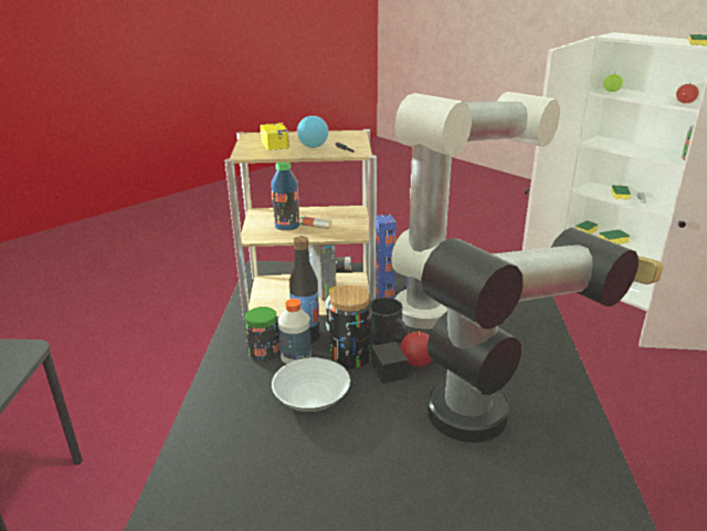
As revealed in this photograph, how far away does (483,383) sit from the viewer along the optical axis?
0.965 m

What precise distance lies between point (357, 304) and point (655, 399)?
5.133 feet

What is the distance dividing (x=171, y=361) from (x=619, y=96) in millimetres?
2111

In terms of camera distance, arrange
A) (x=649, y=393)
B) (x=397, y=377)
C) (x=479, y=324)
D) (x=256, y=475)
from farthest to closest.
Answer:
(x=649, y=393) → (x=397, y=377) → (x=256, y=475) → (x=479, y=324)

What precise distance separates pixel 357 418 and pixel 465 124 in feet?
1.925

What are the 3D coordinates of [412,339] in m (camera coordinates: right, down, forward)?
(0.115, 0.143, 1.188)

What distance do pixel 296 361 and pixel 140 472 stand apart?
41.12 inches

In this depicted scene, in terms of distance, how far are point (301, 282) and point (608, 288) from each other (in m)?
0.568

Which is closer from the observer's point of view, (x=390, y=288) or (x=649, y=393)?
(x=390, y=288)

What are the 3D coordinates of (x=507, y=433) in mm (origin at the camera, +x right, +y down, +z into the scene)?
(265, 288, 1047)

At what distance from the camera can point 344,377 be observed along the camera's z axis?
1.140 meters

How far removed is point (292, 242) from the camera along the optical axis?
4.219 ft

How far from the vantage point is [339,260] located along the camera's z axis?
1555mm

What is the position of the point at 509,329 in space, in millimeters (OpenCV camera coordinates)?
(341, 138, 1326)

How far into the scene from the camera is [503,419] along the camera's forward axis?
1.030 meters

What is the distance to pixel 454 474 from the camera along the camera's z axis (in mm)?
968

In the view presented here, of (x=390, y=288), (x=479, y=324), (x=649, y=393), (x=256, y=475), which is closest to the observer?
(x=479, y=324)

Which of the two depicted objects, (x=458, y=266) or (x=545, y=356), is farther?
(x=545, y=356)

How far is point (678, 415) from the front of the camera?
2.120 meters

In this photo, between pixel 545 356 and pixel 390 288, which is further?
pixel 390 288

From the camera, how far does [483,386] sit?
96.9cm

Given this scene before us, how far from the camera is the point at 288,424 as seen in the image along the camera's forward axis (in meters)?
1.072

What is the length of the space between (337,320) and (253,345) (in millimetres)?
187
